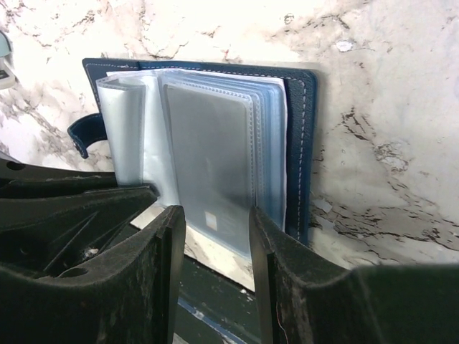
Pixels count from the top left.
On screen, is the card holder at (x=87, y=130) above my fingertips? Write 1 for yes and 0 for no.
1

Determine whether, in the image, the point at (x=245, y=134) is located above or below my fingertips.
above

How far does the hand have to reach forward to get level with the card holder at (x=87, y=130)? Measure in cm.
7.3

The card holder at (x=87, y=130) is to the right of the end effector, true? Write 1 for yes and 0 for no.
0

